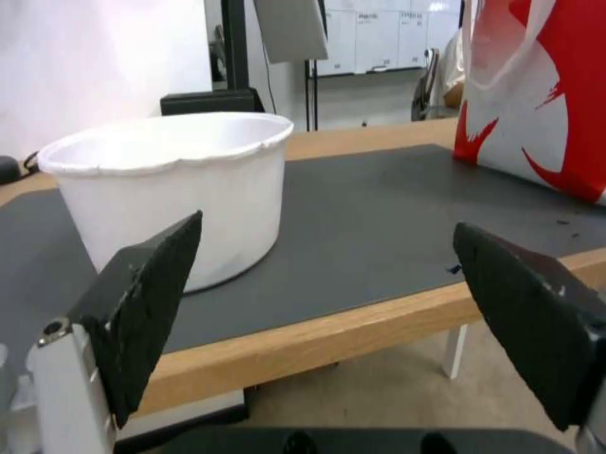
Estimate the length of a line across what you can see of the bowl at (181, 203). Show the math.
Real size ≈ 17.9 cm
Edge pixels: (70, 213), (281, 195)
Apparent size = √((281 − 70)² + (213 − 195)²) = 212 px
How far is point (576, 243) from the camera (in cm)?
30.4
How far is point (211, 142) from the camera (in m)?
0.401
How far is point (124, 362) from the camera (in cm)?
7.7
